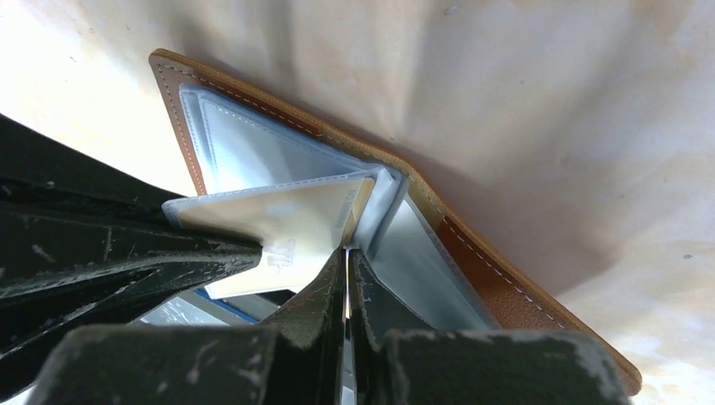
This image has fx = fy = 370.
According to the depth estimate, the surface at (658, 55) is 61 millimeters from the camera.
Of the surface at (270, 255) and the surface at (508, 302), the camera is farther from the surface at (270, 255).
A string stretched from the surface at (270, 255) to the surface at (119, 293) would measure 48 millimeters.
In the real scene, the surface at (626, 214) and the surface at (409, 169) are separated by 53 millimeters, point to point.
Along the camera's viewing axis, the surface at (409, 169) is 102 millimeters out.
